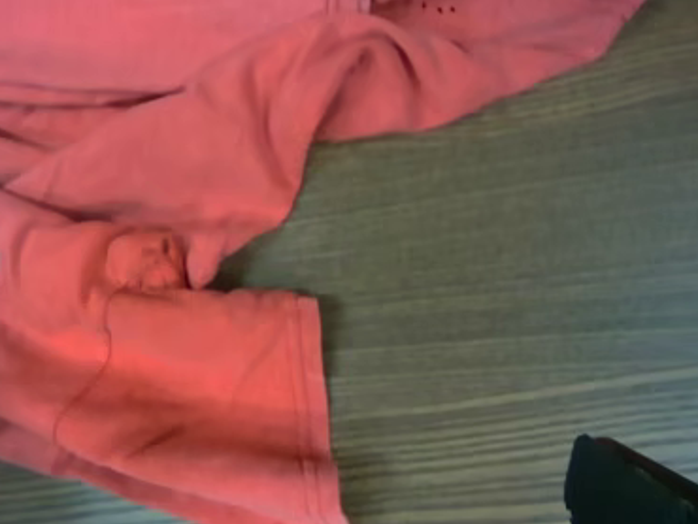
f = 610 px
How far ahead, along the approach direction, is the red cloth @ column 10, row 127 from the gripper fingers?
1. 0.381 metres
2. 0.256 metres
2
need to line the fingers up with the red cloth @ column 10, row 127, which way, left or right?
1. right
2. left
2
